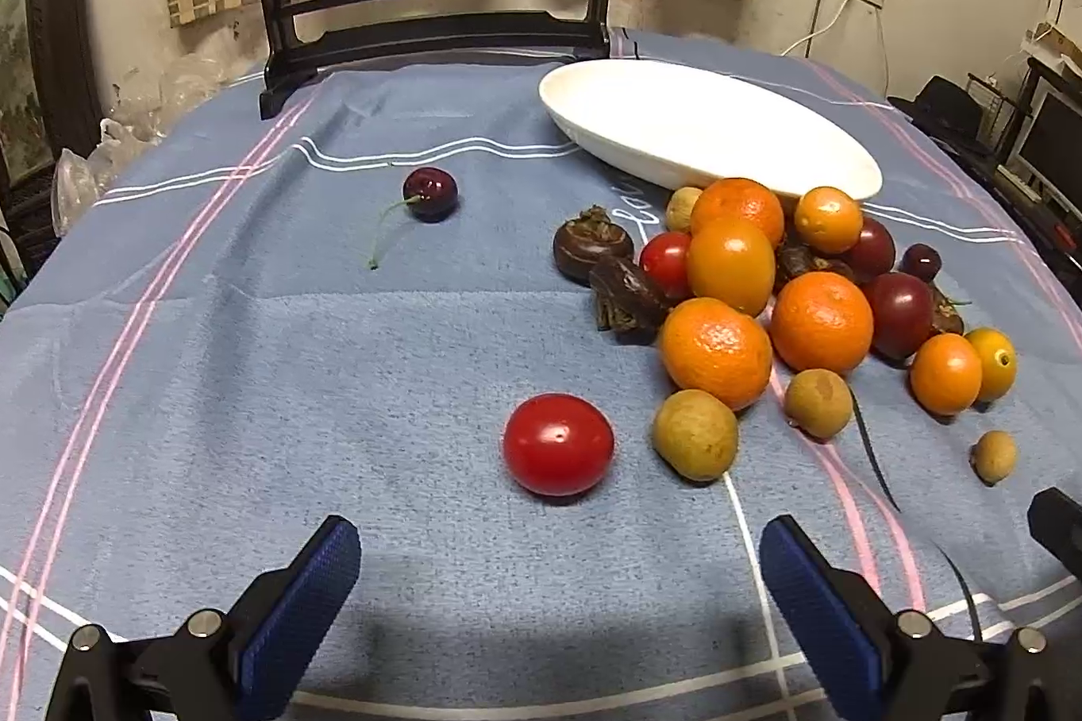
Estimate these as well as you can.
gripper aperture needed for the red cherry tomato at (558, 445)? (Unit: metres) It's about 0.033 m across.
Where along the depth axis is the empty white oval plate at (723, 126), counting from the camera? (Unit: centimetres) The empty white oval plate at (723, 126) sits about 34.9 cm away.
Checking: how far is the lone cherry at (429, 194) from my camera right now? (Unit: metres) It's about 0.230 m away.
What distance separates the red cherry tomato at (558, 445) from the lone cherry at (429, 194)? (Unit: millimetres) approx 162 mm
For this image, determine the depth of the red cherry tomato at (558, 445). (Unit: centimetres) I'd say 13.5 cm.
